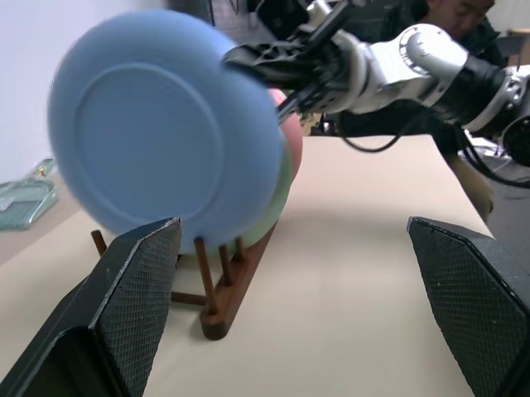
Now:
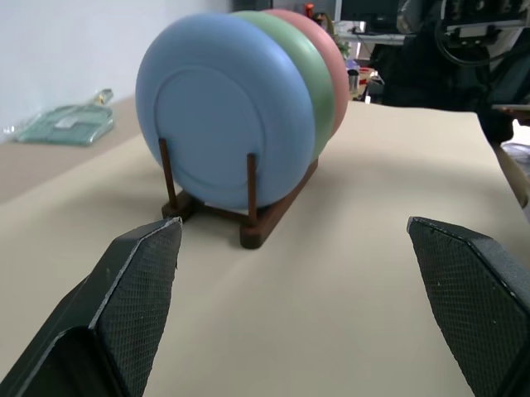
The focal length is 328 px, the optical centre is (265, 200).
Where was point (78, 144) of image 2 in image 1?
[15, 228]
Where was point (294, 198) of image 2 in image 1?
[258, 264]
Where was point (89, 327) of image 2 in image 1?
on the gripper
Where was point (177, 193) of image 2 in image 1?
hidden
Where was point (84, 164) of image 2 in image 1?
[21, 252]
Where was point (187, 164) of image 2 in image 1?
hidden
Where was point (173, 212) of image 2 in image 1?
hidden
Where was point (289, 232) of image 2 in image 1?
[256, 310]
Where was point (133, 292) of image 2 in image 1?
on the gripper
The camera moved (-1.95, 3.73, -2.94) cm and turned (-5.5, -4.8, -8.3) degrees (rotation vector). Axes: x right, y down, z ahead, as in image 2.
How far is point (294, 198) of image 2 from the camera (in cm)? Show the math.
In image 1: (258, 264)
Lens distortion: small
With the camera's turn undone = (258, 264) rotated by (5.5, 4.8, 8.3) degrees = (279, 232)
Shift in y = 232 - 198 = 34 px
Pixels from centre = 232 - 200 = 32 px
Depth = (focal length * move down - pixels from centre * move ahead) / shift = (328 * 3.73 - 32 * (-2.94)) / 34 = (1223.44 - (-94.08)) / 34 = 1317.52 / 34 = 38.8 cm
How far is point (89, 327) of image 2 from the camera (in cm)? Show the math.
In image 1: it moves with the camera, so can't triangulate
Estimated depth ≈ 5.5 cm
